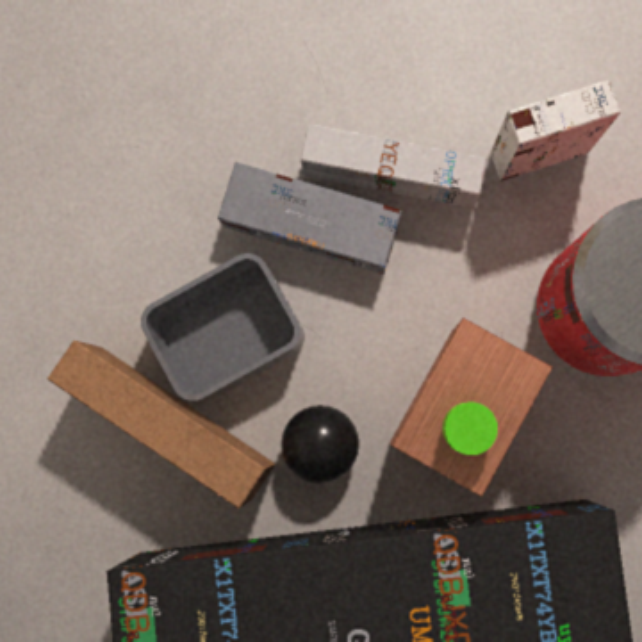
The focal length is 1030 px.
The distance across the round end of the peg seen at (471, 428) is 23 mm.
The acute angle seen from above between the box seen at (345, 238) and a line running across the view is 17°.
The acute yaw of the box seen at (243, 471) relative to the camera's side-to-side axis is 34°.
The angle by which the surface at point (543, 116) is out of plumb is 90°.
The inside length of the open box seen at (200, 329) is 64 mm.
